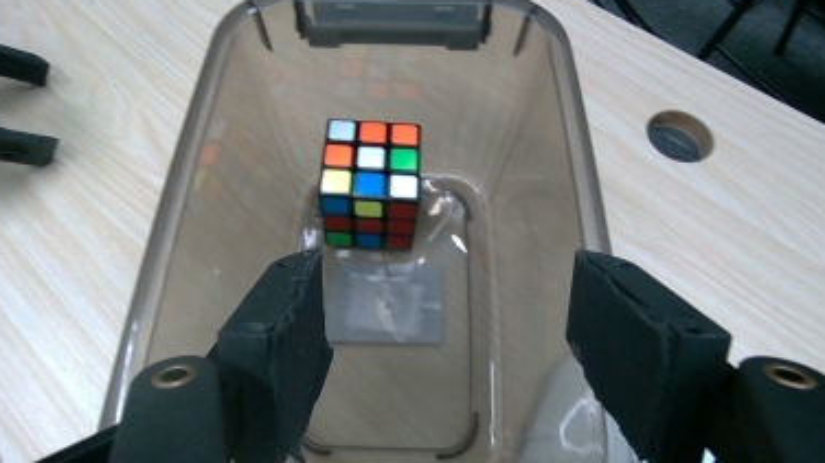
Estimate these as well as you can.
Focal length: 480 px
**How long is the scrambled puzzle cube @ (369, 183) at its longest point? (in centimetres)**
7.6 centimetres

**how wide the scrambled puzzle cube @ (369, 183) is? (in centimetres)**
5.4 centimetres

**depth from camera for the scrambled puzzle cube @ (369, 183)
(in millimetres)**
262 millimetres

